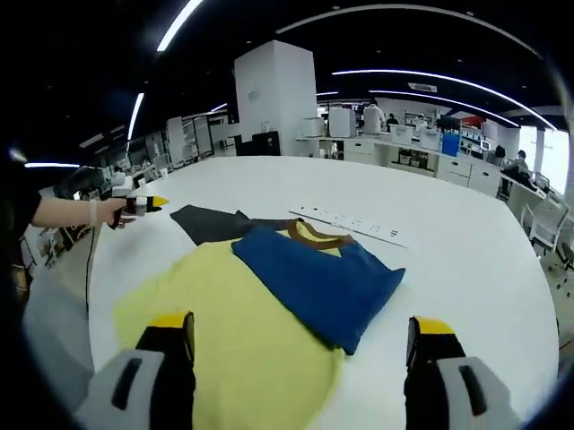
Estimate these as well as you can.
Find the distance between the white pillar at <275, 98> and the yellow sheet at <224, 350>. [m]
Approximately 3.024m.
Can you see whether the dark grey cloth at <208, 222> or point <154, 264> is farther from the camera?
I think the dark grey cloth at <208, 222>.
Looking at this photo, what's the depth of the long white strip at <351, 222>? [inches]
16.0in from the camera.
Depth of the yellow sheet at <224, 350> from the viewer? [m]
The yellow sheet at <224, 350> sits about 0.177m away.
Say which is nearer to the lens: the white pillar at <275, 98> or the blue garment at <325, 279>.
That would be the blue garment.
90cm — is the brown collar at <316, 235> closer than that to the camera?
yes
